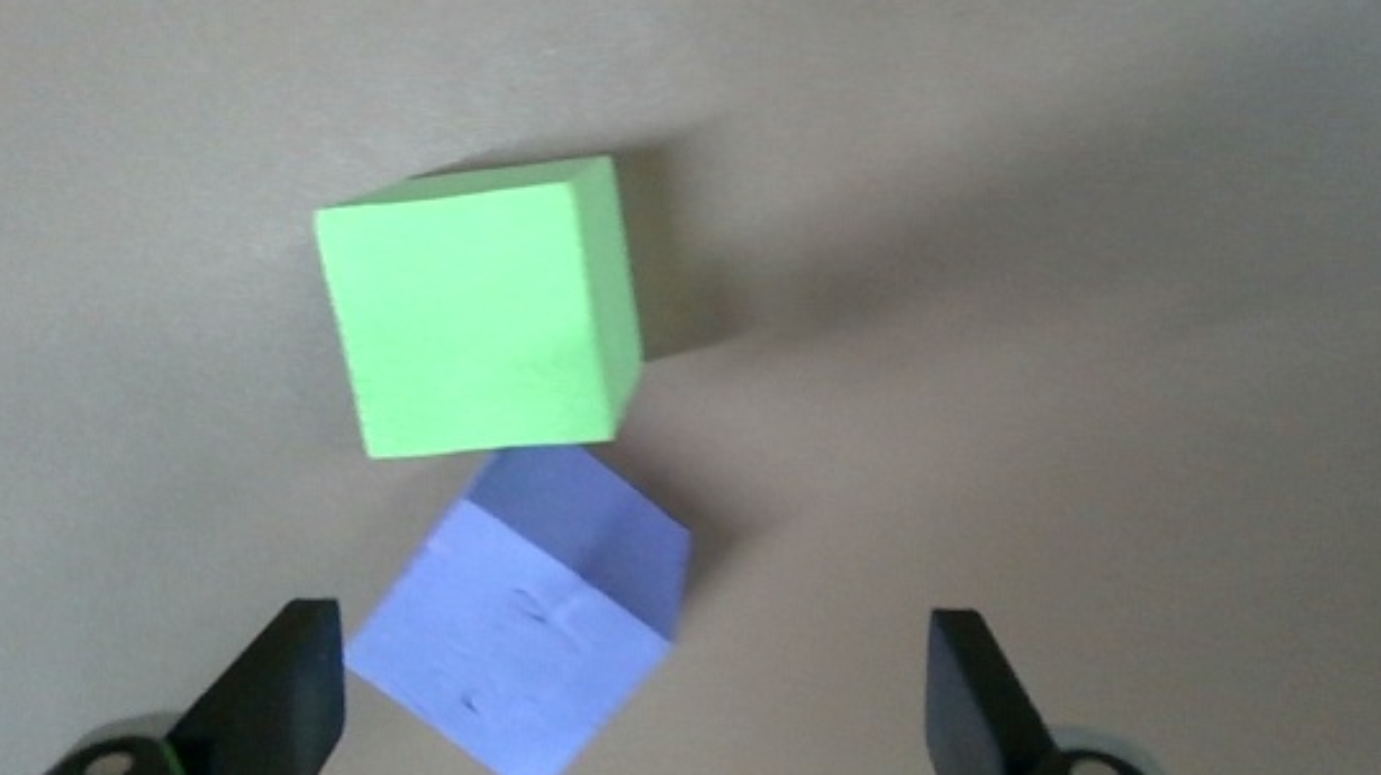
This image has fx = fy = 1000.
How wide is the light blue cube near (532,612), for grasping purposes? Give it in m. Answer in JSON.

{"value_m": 0.062}

